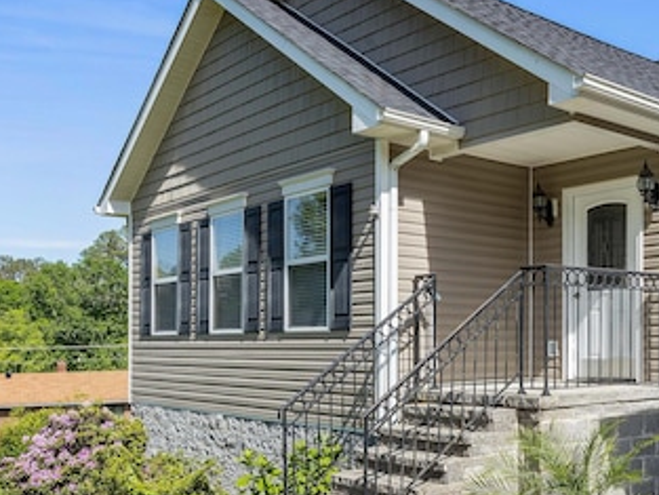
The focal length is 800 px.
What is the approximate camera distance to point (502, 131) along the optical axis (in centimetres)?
758

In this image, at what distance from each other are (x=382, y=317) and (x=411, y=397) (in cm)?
96

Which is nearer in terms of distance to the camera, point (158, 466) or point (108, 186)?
point (158, 466)

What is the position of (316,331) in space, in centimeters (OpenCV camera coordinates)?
(-13, 95, 906)

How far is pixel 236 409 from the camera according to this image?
10.6m

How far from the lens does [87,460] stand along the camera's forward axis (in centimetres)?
1045

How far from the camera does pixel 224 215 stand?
11112 mm

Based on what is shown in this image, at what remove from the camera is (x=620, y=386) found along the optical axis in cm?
719

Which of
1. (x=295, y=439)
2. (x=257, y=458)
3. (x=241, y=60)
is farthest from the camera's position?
(x=241, y=60)

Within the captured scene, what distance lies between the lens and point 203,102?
461 inches

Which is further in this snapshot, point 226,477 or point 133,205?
point 133,205

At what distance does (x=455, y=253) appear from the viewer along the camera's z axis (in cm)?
851

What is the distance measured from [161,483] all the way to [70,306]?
4611 cm

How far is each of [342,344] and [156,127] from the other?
5.44m

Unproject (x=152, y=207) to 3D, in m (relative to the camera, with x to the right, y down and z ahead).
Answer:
(-2.63, -0.58, 12.97)

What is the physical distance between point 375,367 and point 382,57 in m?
3.62

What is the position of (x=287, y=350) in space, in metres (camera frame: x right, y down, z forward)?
(-0.48, 1.22, 9.59)

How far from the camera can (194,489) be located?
10.1 m

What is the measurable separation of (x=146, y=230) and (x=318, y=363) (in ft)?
16.9

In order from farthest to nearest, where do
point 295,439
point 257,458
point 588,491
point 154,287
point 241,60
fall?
1. point 154,287
2. point 241,60
3. point 295,439
4. point 257,458
5. point 588,491

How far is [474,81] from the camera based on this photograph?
26.2 feet

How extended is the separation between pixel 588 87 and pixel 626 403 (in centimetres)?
284

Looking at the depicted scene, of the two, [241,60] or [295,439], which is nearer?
[295,439]
